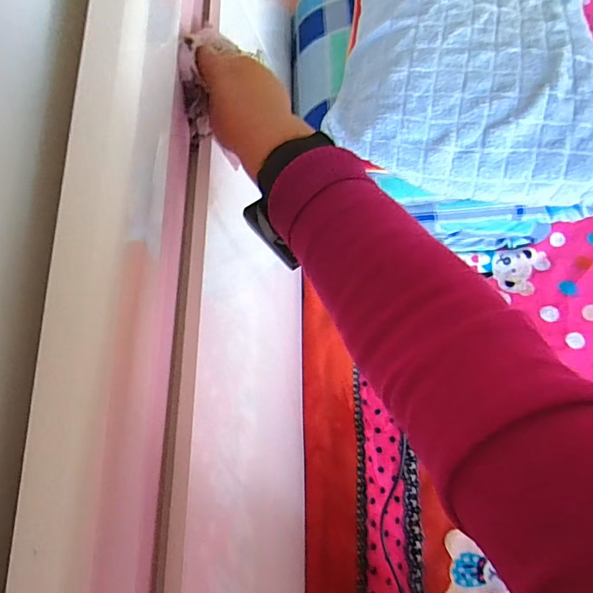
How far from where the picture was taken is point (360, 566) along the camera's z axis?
59.1 centimetres

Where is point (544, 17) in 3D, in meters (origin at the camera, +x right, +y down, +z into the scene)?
(0.320, -0.363, 0.606)

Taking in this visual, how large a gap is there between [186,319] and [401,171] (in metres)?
0.332

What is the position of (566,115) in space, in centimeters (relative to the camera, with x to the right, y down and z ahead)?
(31.7, -21.3, 54.7)

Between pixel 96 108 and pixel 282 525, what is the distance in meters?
0.559

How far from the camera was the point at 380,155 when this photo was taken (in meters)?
0.549

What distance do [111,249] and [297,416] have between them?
490mm

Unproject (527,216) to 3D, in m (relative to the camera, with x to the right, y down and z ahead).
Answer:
(0.349, -0.120, 0.692)

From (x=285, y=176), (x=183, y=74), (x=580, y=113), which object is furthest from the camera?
(x=580, y=113)

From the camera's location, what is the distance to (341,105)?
1.986 ft

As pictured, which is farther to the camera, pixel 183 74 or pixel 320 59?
pixel 320 59

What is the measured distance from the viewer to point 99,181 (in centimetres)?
22.4

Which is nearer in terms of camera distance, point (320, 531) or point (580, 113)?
point (580, 113)

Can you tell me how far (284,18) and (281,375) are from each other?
0.671 m

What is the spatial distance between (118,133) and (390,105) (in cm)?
41.7

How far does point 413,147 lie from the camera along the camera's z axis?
1.812ft

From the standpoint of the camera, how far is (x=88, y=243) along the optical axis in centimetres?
21.4

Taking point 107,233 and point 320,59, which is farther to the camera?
point 320,59

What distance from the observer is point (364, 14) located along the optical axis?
2.187ft

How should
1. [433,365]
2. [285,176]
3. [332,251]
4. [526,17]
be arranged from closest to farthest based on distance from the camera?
[433,365], [332,251], [285,176], [526,17]

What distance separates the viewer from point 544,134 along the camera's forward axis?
54.7 centimetres

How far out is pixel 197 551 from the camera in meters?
0.668

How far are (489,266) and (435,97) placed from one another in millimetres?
356
